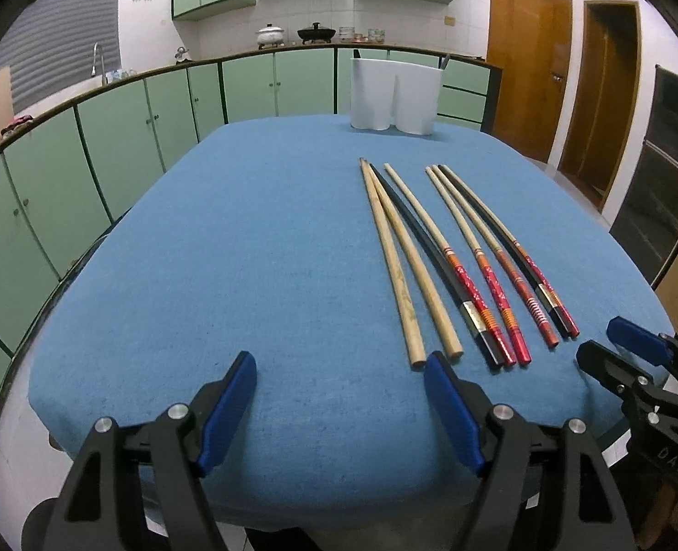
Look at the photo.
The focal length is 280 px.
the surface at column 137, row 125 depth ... 108.2 centimetres
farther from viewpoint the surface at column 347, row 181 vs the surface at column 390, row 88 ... The surface at column 390, row 88
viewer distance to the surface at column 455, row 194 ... 23.8 centimetres
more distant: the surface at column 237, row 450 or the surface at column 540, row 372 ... The surface at column 540, row 372
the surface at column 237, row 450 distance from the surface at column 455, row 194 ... 25.4 centimetres
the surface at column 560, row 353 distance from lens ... 12.0 centimetres
